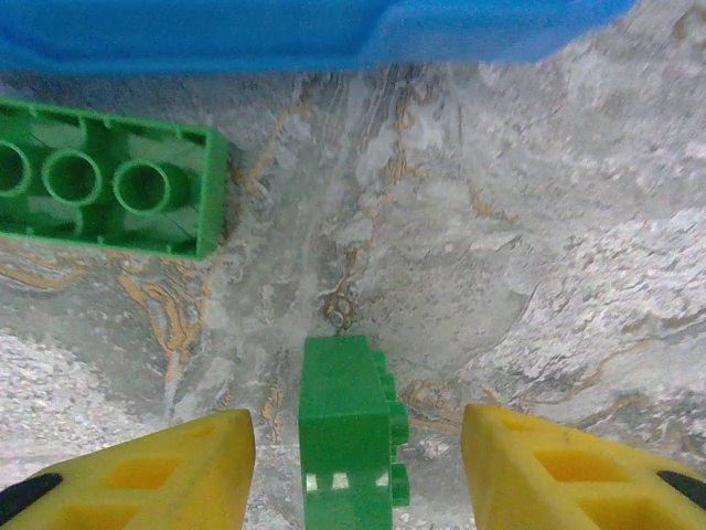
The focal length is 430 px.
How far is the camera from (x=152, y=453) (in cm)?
7.1

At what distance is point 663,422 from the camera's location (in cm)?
15.0

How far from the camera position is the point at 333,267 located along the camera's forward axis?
0.131m

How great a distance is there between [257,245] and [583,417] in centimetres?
12.4

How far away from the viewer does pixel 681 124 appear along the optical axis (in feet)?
0.433

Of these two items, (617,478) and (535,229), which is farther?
(535,229)

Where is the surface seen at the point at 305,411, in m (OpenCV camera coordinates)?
(-0.010, 0.031, 0.091)

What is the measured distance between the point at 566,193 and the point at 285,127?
0.288 ft

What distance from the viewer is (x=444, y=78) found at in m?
0.124

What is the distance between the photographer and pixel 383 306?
0.134m

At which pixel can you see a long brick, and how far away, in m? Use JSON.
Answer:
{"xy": [105, 178], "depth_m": 0.103}

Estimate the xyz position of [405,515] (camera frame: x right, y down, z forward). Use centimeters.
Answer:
(1.8, 8.6, 14.8)

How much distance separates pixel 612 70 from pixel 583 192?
0.037 meters

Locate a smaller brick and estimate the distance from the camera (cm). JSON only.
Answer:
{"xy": [344, 387], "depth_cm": 10.1}

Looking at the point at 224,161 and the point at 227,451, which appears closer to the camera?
the point at 227,451

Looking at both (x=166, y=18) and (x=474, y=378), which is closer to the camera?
(x=166, y=18)

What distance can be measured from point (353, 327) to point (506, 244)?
5.4cm

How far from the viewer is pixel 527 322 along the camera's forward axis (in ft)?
0.457

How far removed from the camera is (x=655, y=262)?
139 millimetres
